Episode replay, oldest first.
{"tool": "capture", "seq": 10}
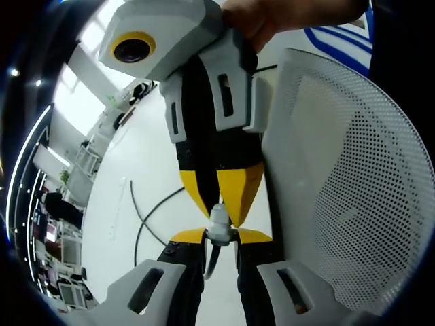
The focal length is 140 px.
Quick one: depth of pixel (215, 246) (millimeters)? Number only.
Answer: 99
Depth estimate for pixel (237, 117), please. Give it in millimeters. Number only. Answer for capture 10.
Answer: 70
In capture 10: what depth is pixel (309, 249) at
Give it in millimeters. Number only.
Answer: 169
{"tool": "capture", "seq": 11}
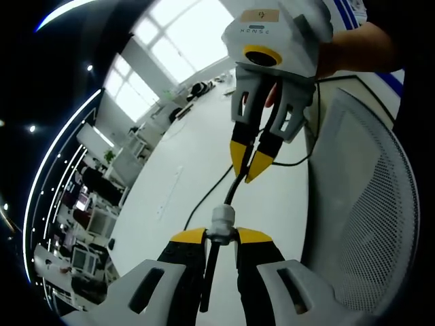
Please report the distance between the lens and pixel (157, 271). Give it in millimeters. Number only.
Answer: 48
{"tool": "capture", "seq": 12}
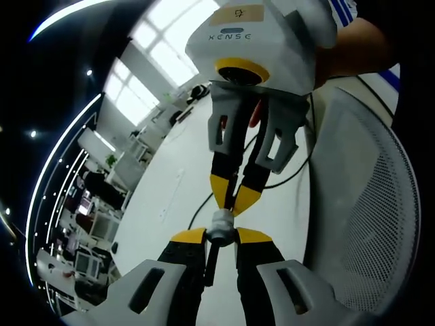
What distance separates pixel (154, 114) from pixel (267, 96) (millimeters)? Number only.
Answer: 3424
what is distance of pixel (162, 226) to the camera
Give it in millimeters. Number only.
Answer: 553
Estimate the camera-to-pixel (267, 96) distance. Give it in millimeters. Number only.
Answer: 96
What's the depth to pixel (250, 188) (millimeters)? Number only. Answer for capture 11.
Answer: 422
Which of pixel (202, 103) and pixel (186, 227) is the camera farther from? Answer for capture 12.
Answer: pixel (202, 103)
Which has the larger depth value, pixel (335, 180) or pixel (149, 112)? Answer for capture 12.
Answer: pixel (149, 112)
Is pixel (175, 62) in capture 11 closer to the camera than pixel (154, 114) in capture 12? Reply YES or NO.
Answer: YES.
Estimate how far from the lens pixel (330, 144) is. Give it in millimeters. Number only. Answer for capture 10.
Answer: 137
